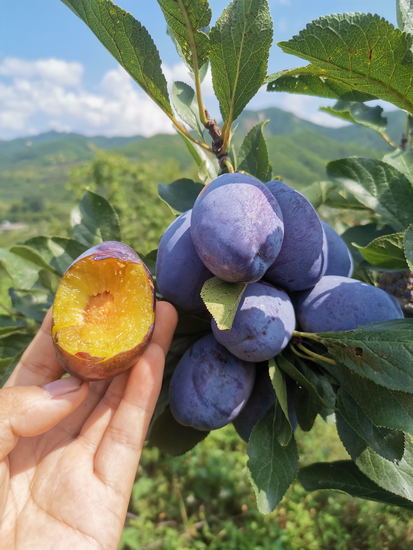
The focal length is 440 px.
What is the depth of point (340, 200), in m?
0.253
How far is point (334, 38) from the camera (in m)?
0.162
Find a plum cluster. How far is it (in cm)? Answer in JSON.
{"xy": [268, 301], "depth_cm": 18.0}
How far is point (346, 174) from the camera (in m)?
0.218
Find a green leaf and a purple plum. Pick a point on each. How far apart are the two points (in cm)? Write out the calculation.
Green leaf: at (315, 85), depth ≈ 19.0 cm
Purple plum: at (298, 241), depth ≈ 17.9 cm
Offset across the image ≈ 7.0 cm
Depth offset = 19.0 − 17.9 = 1.1 cm
Straight-line distance = √(offset across the image² + depth offset²) = √(7.0² + 1.1²) = 7.1 cm
